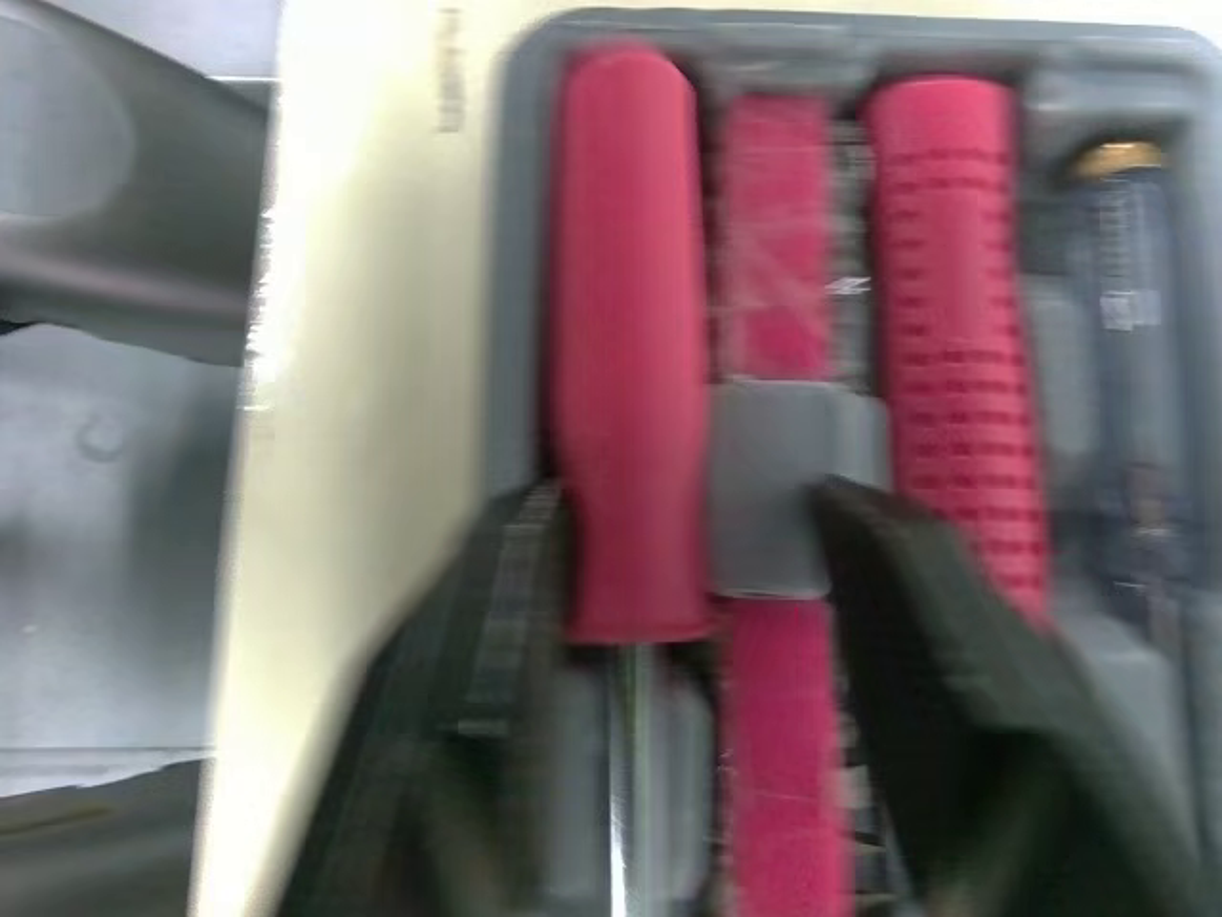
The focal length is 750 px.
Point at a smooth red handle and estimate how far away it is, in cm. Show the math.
Pixel: (631, 362)
Opposite edges: (626, 46), (631, 642)
Size in pixels = √((631 − 626)² + (642 − 46)²) = 596 px
Actual size ≈ 8.4 cm
Depth = focal length × actual size ÷ size in pixels = 750 × 8.4 ÷ 596 = 10.6 cm
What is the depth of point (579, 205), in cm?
10.6
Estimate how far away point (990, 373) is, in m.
0.105
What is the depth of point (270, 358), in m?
0.130
